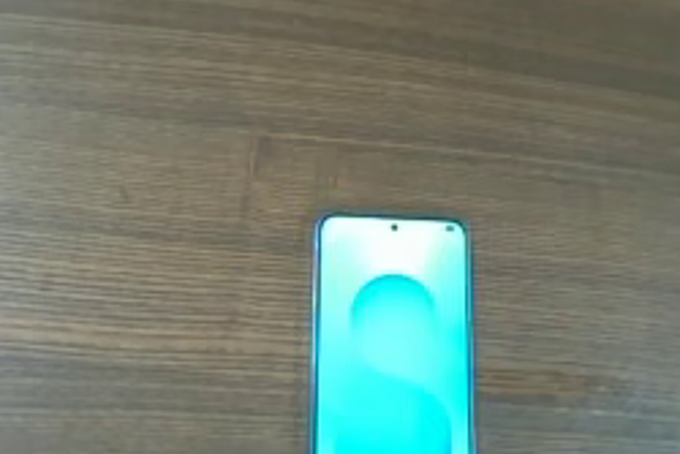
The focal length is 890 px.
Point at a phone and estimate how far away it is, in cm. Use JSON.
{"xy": [395, 390], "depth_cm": 37.3}
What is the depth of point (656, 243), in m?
0.435
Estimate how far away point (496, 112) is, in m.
0.429
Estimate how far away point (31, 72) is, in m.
0.373
